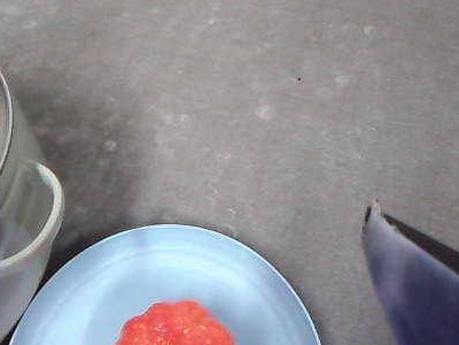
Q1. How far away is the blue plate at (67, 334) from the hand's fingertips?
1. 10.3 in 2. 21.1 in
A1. 1

